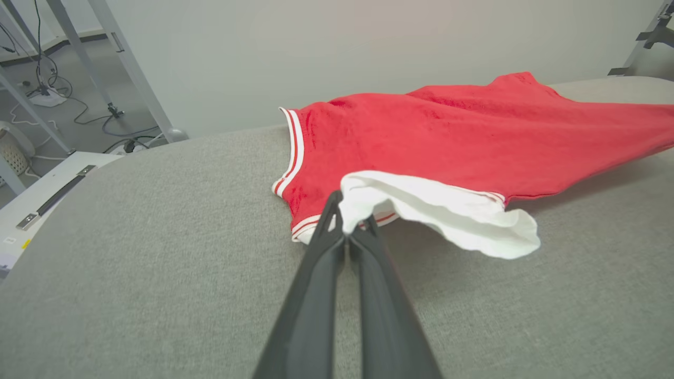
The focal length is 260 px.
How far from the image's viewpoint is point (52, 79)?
1.36 meters

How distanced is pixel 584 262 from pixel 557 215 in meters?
0.04

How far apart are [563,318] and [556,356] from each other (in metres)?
0.03

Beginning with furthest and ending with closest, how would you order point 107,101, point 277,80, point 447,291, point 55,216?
point 107,101
point 277,80
point 55,216
point 447,291

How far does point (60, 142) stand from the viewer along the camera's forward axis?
2.903 feet

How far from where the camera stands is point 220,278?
0.611 feet

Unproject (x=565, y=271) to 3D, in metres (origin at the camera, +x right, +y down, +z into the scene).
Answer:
(0.161, 0.063, 0.175)

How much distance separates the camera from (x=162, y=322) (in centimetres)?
16.7

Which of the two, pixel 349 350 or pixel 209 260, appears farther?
pixel 209 260

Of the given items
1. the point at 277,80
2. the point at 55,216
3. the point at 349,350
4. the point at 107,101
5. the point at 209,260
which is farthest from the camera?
the point at 107,101

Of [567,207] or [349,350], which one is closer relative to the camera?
[349,350]

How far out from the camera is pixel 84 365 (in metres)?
0.15

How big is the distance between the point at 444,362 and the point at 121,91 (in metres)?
1.69

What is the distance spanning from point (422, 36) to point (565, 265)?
1.665 feet

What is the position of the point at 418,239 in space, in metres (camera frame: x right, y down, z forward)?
(0.063, 0.045, 0.199)

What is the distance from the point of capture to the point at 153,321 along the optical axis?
168 mm

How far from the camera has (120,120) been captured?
1.04 meters

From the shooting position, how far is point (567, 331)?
14.9 cm

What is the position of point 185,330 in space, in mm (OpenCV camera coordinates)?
(-99, 98, 163)

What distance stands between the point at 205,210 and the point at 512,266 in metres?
0.25

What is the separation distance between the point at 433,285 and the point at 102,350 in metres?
0.22

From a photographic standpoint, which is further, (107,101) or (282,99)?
(107,101)

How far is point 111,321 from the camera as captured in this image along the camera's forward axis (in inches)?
6.71
